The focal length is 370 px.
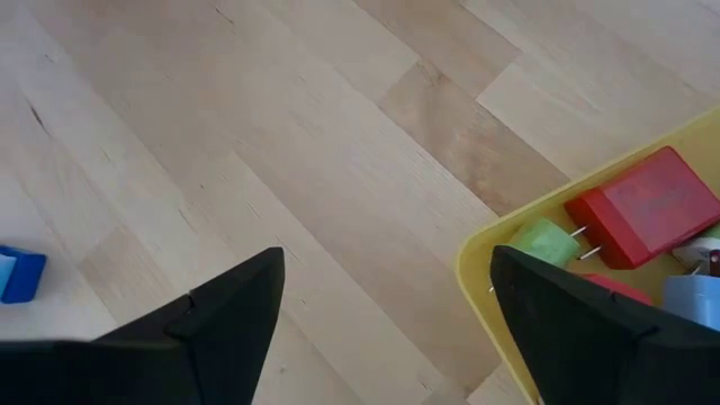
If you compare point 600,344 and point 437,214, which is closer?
point 600,344

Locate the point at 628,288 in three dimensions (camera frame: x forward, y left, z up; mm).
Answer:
(166, -123, -39)

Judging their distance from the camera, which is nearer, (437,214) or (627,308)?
(627,308)

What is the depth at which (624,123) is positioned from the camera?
0.742 feet

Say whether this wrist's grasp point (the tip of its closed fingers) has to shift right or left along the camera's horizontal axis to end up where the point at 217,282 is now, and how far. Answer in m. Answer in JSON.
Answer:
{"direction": "left", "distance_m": 0.042}

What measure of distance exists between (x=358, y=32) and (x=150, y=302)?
24.0 cm

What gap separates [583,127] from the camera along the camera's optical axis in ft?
0.75

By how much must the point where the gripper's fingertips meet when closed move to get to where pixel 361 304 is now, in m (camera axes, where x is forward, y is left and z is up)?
(0.121, 0.009, -0.045)

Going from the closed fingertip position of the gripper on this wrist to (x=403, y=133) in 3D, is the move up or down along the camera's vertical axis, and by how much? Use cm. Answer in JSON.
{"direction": "up", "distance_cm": 6.6}

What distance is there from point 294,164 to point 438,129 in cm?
10.0

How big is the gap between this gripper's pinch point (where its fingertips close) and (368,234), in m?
0.13

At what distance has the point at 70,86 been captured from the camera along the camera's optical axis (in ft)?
0.96

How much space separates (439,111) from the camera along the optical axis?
0.24 m

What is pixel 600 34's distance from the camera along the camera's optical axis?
0.24 meters

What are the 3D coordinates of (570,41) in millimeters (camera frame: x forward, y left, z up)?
(240, -140, 108)

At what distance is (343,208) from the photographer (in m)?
0.24

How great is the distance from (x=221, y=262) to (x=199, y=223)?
0.107 feet

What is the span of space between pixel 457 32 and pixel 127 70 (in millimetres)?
255

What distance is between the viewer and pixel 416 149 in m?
0.24

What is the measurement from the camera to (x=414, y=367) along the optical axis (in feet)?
0.72

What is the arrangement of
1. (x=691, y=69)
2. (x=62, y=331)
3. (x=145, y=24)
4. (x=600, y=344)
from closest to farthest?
(x=600, y=344)
(x=691, y=69)
(x=62, y=331)
(x=145, y=24)

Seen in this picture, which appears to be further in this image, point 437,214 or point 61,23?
point 61,23

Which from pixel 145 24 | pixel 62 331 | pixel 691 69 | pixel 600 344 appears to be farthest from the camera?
pixel 145 24

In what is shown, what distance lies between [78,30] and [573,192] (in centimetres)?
39.3

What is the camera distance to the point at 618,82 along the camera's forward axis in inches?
9.09

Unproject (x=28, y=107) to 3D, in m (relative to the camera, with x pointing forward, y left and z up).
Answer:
(0.296, 0.270, 0.078)

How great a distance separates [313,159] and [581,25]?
0.20m
